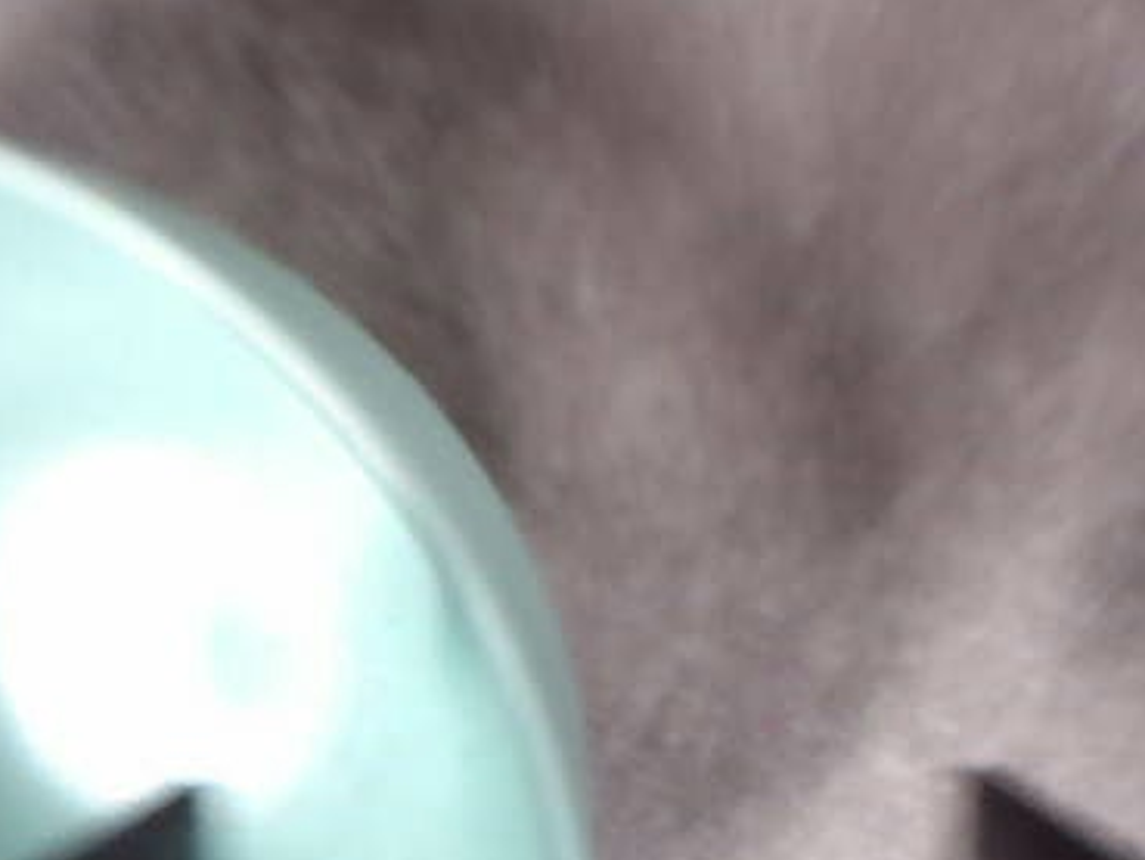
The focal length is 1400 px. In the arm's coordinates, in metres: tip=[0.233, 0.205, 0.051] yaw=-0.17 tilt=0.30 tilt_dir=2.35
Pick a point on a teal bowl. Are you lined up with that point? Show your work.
Teal bowl: pixel (7, 513)
Where the gripper would land: (598, 816)
Error right in the picture ≈ -0.073 m
Error up in the picture ≈ 0.019 m
Picture right, in the arm's axes = (cos(yaw), sin(yaw)) = (cos(-0.17), sin(-0.17)) = (0.986, -0.169)
Picture up, in the arm's axes = (-sin(yaw), cos(yaw)) = (0.169, 0.986)
Move = error right × picture right + error up × picture up = -0.073 × (0.986, -0.169) + 0.019 × (0.169, 0.986) = (-0.069, 0.031) m
New position = tip + move = (0.233, 0.205) + (-0.069, 0.031) = (0.164, 0.236) m
Distance to move = √((-0.069)² + 0.031²) = 0.076 m
Lined up (within 0.02 m)? 0.076 ≥ 0.02, so no
